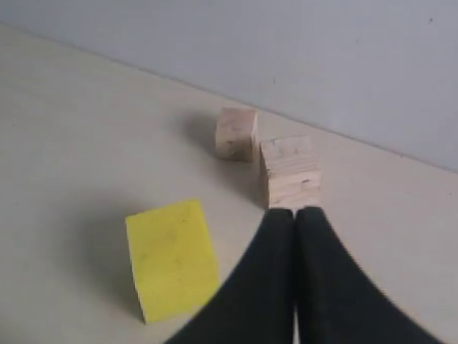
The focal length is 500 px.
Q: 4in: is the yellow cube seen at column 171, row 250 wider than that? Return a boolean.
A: false
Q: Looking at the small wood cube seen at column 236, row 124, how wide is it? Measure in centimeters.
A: 4.1cm
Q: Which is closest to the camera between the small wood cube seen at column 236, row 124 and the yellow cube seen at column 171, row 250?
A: the yellow cube
